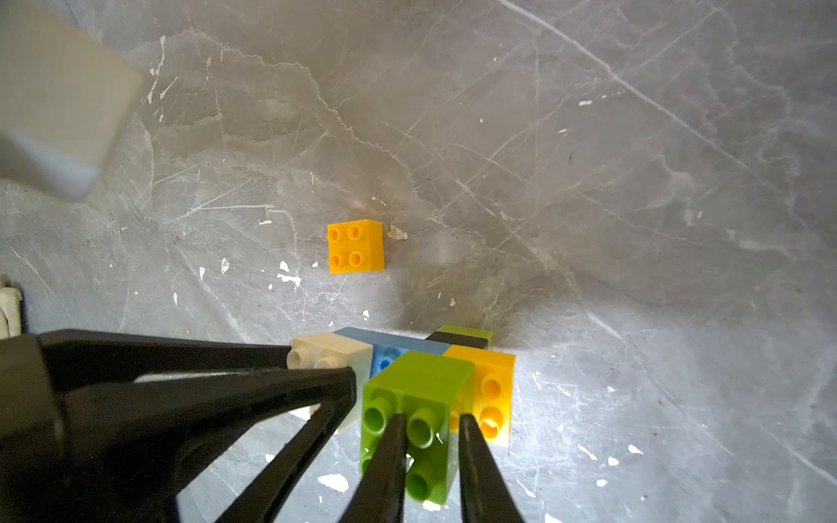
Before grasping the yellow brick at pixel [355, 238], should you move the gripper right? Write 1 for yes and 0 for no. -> 0
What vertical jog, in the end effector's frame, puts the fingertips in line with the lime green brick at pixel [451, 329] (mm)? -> Go 22 millimetres down.
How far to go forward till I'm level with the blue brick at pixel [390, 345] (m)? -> About 0.043 metres.
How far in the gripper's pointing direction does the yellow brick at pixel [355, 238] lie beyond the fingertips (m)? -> Around 0.099 metres forward.
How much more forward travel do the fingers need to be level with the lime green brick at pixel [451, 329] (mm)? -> About 74 millimetres along the axis.
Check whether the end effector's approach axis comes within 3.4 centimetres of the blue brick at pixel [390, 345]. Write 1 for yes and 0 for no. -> 1
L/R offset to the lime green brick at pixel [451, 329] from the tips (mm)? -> 12 millimetres right, approximately.
